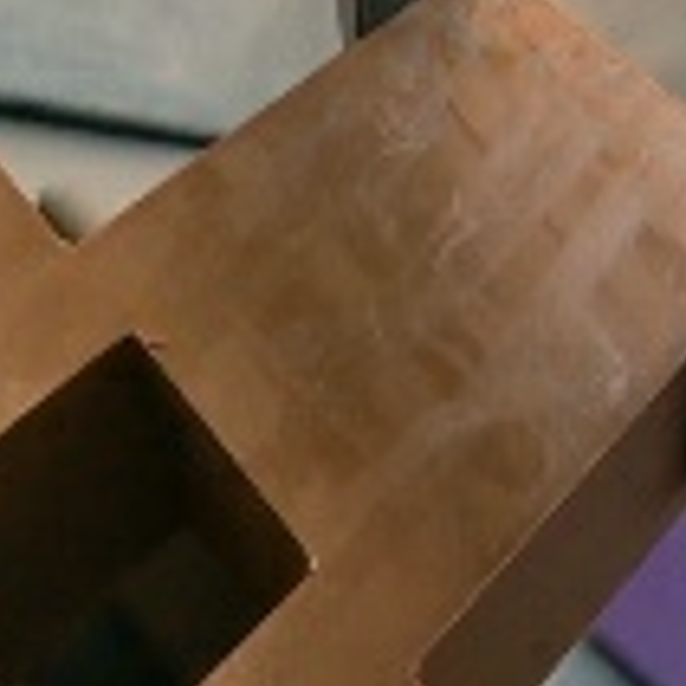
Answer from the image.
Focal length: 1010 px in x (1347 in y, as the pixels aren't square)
Q1. how far is it the surface at (365, 398) to the surface at (611, 410)
A1. 1.1 inches.

Q2. Which is the closer of the two, the surface at (423, 611) or the surface at (9, 624)?
A2. The surface at (423, 611).

Q3. How far into the scene is the surface at (611, 410), counting from the camera?
A3. 4.4 inches.

Q4. At what distance from the camera does the surface at (333, 527) appear?
A4. 4.2 inches.

Q5. Please tell me the depth of the surface at (346, 236) as seen from the camera.
A5. 5.1 inches.

Q6. What's the camera depth reading for the surface at (559, 385)?
A6. 4.5 inches.

Q7. What distance separates the surface at (365, 398) from the camera?
A7. 4.5 inches.

Q8. dist the surface at (333, 527) to the surface at (559, 385)?
A8. 1.1 inches.

